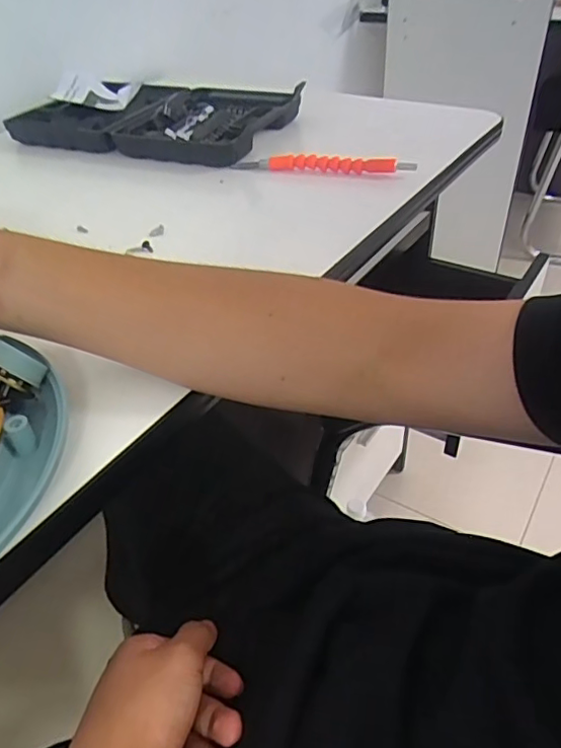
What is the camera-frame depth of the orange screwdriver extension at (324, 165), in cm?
61.9
